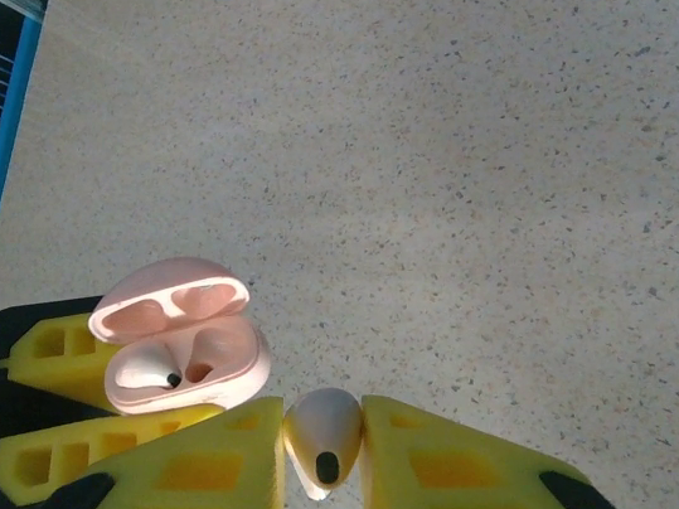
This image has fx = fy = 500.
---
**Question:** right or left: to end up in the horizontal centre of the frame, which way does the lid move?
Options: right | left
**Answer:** right

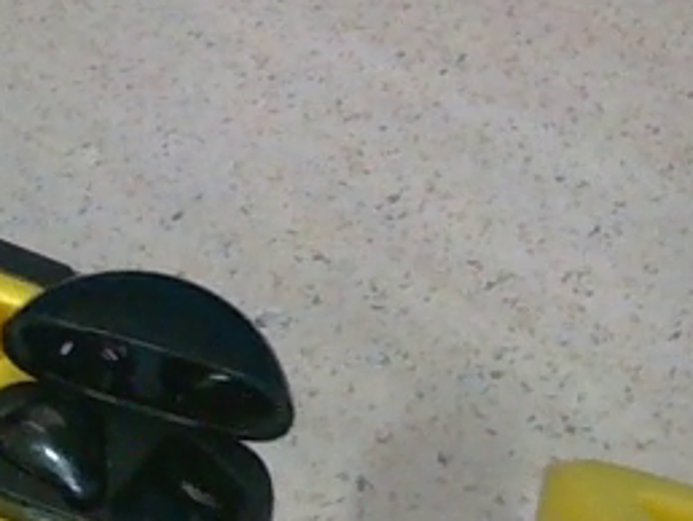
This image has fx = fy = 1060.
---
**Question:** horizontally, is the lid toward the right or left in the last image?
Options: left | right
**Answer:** left

